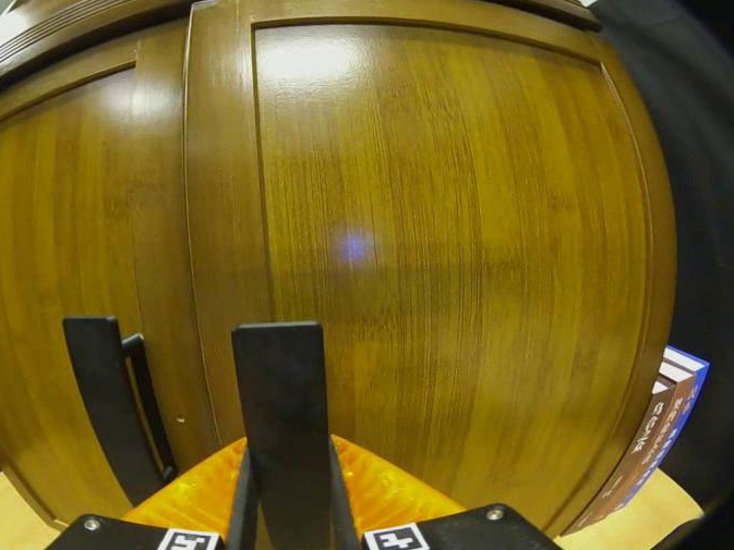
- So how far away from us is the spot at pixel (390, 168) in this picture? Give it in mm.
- It's 150 mm away.
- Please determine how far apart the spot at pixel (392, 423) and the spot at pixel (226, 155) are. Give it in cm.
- 16.8 cm or so.
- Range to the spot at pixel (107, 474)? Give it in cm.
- The camera is 15.5 cm from the spot at pixel (107, 474).
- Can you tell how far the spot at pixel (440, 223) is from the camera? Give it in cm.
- Approximately 15.5 cm.
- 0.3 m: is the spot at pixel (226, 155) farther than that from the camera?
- no
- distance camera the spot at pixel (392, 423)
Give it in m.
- Looks like 0.167 m.
